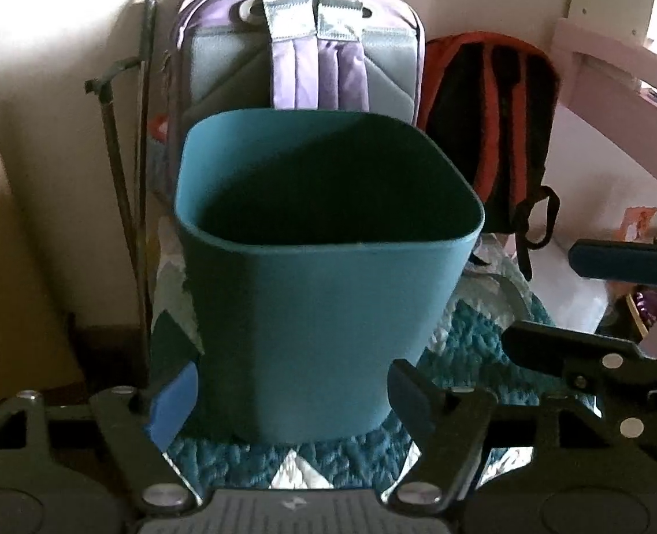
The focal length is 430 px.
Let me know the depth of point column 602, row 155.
87.2 centimeters

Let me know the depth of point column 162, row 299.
59.7 centimeters

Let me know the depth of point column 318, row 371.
34.2 centimeters

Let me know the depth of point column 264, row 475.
41.9 centimeters

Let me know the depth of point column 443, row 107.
62.2 centimeters

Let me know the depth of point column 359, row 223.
50.1 centimeters

